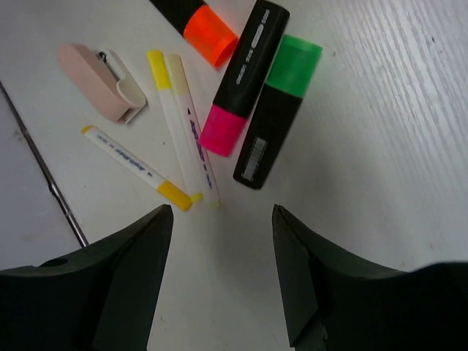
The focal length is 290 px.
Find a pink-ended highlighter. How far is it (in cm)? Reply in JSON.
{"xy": [244, 77], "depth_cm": 19.1}
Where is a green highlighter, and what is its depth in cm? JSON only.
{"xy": [297, 56], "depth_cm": 17.5}
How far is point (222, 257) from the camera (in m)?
0.25
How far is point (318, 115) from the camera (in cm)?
19.4
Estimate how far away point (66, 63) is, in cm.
21.0
